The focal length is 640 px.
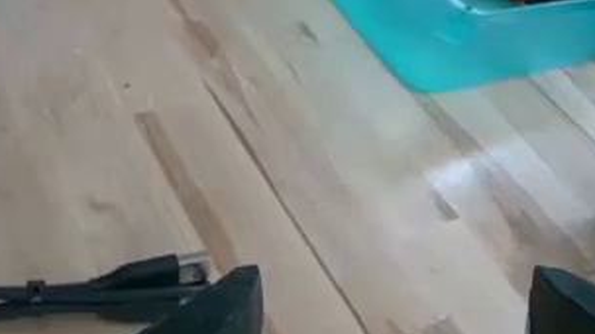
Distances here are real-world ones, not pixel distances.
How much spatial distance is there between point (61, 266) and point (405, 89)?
22.6cm

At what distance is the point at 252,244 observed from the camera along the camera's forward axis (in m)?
0.28

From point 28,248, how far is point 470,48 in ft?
0.84

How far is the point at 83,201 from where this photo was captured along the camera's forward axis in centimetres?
27.5

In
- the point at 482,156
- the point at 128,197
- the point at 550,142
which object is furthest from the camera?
the point at 550,142

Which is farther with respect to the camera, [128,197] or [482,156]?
[482,156]

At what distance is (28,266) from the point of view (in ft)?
0.82

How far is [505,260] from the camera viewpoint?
31.6 cm

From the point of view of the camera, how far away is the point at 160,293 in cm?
24.1

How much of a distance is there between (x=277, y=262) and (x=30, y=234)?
9.9cm

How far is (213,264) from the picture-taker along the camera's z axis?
0.889ft

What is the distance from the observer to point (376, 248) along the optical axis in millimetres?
300

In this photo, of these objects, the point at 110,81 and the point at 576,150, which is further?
the point at 576,150

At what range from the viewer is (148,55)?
1.144 ft

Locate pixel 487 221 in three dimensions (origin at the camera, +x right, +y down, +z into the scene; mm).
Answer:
(101, 29, 333)

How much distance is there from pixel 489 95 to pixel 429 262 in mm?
157

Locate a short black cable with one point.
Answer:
(18,297)

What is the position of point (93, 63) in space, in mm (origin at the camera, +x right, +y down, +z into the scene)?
(-102, -52, 334)
